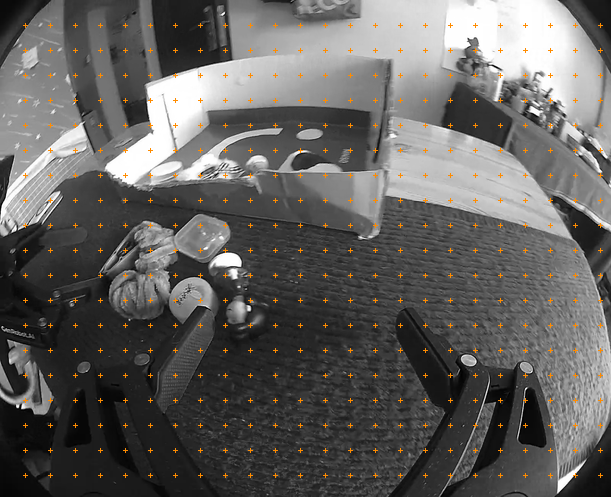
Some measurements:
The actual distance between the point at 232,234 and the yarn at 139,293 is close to 0.070 meters.
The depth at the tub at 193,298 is 0.106 meters.
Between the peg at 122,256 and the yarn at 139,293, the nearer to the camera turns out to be the yarn.
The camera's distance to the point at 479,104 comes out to 0.530 meters.
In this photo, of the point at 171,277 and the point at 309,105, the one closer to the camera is the point at 171,277.
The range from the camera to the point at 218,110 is 0.269 meters.
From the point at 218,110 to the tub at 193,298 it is 0.273 meters.
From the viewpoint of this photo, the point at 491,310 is 0.102 meters away.
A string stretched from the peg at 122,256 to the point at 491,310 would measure 0.234 meters.
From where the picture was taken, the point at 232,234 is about 0.147 meters away.
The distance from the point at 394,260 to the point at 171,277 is 0.133 meters.
